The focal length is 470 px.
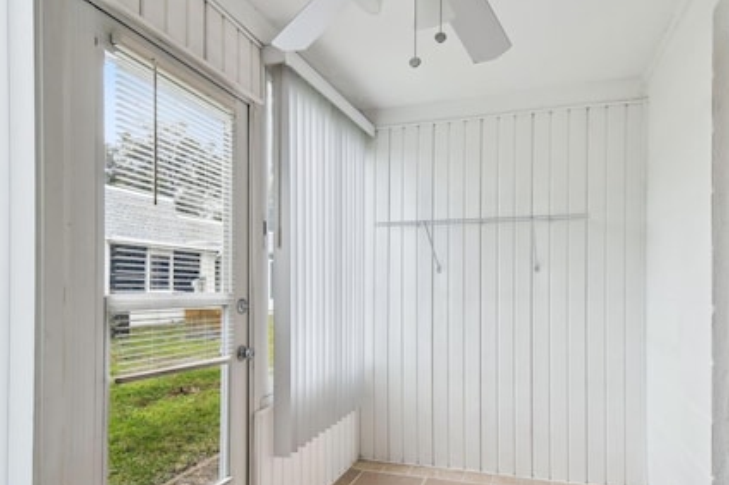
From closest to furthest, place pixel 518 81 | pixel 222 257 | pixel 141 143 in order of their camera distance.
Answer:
pixel 141 143, pixel 222 257, pixel 518 81

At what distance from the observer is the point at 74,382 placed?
4.36 ft

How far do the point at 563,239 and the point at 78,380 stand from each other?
2.59 metres

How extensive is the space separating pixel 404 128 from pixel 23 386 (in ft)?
8.67

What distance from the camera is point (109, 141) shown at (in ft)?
4.90

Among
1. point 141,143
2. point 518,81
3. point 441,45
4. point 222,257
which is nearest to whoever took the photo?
point 141,143

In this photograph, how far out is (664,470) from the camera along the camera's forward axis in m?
2.27

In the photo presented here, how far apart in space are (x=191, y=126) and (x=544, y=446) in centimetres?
265

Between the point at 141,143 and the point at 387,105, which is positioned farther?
the point at 387,105

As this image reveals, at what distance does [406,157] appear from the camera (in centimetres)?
325

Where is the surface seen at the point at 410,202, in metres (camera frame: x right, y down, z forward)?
(0.32, -0.27, 3.22)

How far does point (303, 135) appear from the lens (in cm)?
246

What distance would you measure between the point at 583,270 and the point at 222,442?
223 cm

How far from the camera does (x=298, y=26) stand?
1506 millimetres

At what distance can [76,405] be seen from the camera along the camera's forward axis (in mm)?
1327

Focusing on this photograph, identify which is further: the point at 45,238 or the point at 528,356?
the point at 528,356

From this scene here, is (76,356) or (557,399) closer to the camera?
(76,356)

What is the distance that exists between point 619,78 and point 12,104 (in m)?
2.91

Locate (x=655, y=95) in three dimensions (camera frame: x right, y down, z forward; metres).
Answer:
(1.58, -0.79, 2.55)

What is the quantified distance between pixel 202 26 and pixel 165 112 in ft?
1.32

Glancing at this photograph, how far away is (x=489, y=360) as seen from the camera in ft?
9.74

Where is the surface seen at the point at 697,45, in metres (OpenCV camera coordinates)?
(1.34, -0.78, 1.90)

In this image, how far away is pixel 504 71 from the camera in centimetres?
271
